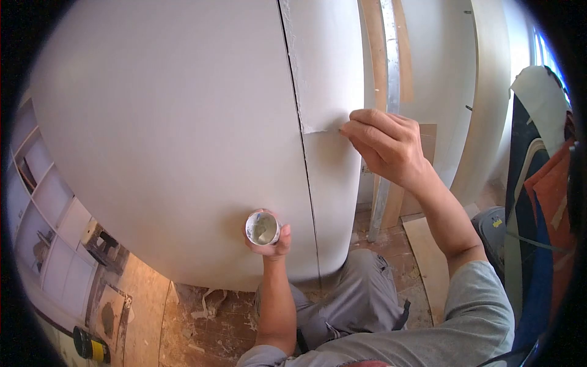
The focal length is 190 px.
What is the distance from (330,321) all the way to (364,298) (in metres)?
0.140

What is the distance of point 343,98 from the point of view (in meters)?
0.250

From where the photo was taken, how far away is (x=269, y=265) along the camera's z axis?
0.421m

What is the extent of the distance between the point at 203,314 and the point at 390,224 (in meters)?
1.298

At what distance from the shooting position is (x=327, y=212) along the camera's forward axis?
1.337 ft

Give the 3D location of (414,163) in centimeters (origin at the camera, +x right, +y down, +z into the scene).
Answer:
(15.5, -3.4, 20.7)

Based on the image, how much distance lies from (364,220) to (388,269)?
24.89 inches

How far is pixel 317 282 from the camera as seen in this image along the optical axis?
2.379 feet

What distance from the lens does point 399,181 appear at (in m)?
0.238

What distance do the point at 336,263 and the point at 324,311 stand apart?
188 millimetres

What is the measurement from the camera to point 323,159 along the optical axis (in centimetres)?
30.6

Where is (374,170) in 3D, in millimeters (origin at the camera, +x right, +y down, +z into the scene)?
(115, -28, 254)

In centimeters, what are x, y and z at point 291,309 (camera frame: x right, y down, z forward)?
(-0.9, 30.2, 40.9)

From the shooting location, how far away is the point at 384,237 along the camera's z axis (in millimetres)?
1057

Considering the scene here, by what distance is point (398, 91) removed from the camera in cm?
58.2

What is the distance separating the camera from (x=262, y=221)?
384 millimetres
